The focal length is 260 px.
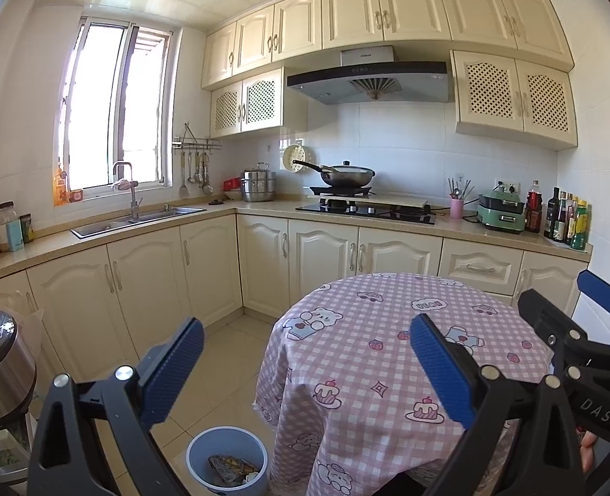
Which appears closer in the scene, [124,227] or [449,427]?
[449,427]

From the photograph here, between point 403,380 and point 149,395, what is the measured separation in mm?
376

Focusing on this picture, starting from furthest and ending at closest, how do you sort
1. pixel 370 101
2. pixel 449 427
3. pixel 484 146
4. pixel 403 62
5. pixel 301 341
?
pixel 370 101 > pixel 484 146 > pixel 403 62 > pixel 301 341 > pixel 449 427

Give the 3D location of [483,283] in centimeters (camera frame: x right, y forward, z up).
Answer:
(81.8, 97.2, -16.4)

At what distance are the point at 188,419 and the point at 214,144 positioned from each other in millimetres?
2024

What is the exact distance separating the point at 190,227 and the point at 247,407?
98.9cm

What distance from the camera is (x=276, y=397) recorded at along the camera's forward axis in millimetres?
541

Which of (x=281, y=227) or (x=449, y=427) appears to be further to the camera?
(x=281, y=227)

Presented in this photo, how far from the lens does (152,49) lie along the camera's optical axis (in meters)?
1.384

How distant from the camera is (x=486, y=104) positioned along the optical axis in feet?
3.107

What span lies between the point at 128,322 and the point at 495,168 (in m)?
2.276

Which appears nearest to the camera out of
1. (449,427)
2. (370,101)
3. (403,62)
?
(449,427)

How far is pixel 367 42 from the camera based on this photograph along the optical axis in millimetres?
1066

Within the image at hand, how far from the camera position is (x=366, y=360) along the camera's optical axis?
0.393 m

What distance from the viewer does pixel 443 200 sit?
1486 mm

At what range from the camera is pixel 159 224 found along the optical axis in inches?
45.28

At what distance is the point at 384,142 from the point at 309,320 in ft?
4.855

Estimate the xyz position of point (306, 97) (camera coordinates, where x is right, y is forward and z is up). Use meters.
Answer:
(0.009, 1.766, 1.167)

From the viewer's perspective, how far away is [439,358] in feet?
0.280

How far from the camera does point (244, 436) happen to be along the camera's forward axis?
0.649 metres

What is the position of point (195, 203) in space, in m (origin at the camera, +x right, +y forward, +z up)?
(-0.879, 1.929, 0.360)

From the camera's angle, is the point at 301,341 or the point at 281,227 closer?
the point at 301,341

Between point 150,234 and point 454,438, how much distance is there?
1.340 meters
